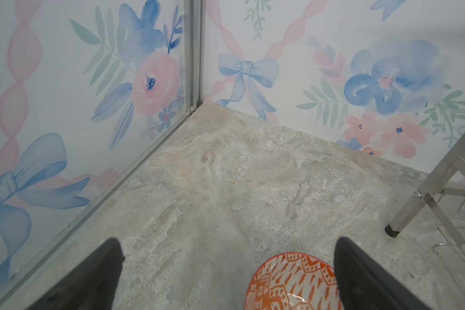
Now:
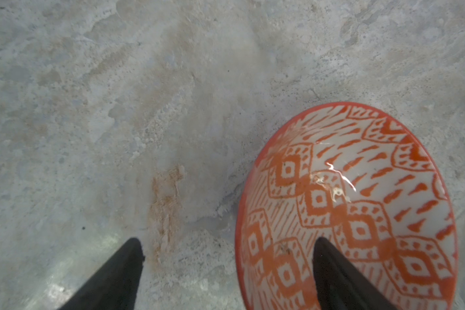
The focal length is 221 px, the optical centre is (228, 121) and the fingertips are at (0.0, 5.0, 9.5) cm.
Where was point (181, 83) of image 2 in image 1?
[203, 267]
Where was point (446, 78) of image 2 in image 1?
[361, 222]
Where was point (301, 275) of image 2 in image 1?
out of view
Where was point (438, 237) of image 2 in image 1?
out of view
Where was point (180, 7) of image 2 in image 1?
[198, 224]
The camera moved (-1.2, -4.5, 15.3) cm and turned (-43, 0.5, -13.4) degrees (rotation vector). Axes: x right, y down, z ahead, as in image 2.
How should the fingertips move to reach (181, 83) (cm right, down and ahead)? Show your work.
Match in image 1: (203, 267)
Lens distortion: small, but non-square pixels can throw off triangulation
Estimated depth ≈ 14.8 cm
Right of the camera ≈ -3.2 cm
Down from the camera ≈ -2.4 cm
Offset = (right, down, depth) - fingertips = (-3.2, -2.4, 14.8) - (0.0, 5.0, 9.5) = (-3.2, -7.4, 5.3) cm
Would closing now pinch that exact spot? no
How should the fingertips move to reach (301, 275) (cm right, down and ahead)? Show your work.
Match in image 1: out of view, so can't triangulate
Estimated depth ≈ 13.6 cm
Right of the camera ≈ 4.5 cm
Down from the camera ≈ 8.9 cm
Offset = (right, down, depth) - fingertips = (4.5, 8.9, 13.6) - (0.0, 5.0, 9.5) = (4.5, 3.9, 4.1) cm
Would closing now pinch that exact spot? no
